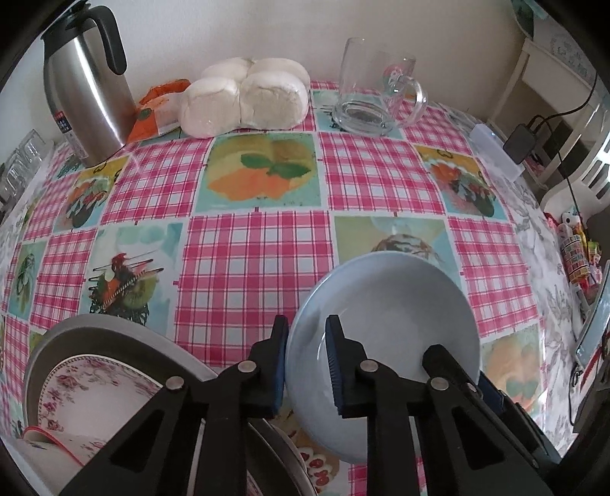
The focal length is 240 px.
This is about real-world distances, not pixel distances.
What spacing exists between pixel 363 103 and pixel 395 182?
108 mm

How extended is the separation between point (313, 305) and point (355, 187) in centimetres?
13.4

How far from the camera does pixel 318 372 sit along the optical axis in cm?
12.2

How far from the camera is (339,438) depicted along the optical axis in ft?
0.292

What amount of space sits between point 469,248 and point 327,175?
0.160 meters

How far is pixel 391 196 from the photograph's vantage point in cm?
20.5

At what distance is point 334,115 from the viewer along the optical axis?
25.4 cm

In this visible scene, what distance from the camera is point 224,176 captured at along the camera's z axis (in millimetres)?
206

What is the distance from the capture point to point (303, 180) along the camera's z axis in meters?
0.206

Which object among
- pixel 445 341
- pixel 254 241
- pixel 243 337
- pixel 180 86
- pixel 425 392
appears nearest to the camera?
pixel 425 392

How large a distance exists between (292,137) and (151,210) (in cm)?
17.0

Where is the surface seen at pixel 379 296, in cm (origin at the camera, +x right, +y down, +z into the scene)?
(4.8, 2.2, 14.1)

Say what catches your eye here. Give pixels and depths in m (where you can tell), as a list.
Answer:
- floral plate (95, 385)
- pale blue bowl (384, 328): 0.142 m

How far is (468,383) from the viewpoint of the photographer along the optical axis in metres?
0.089

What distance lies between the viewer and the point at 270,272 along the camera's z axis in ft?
0.563

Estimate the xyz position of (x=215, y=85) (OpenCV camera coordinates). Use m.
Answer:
(-0.091, -0.182, 0.177)

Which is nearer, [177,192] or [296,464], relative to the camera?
[296,464]
